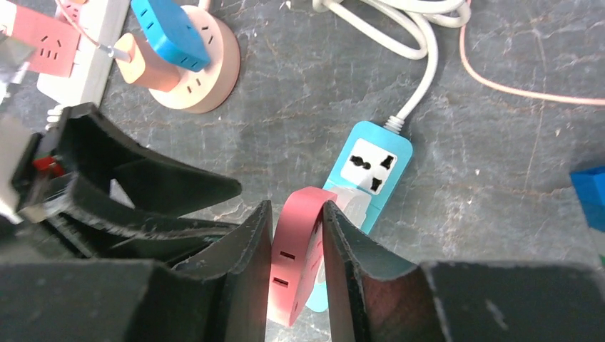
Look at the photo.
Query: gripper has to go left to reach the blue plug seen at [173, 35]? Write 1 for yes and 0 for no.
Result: 1
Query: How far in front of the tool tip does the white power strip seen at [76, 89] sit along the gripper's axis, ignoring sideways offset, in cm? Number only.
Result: 21.8
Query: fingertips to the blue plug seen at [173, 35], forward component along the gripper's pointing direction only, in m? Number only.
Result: 0.154
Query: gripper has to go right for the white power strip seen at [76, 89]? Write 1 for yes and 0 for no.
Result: 0
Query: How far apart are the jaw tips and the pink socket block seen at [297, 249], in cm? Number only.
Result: 2.3
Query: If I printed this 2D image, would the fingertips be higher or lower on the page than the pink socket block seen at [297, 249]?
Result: higher
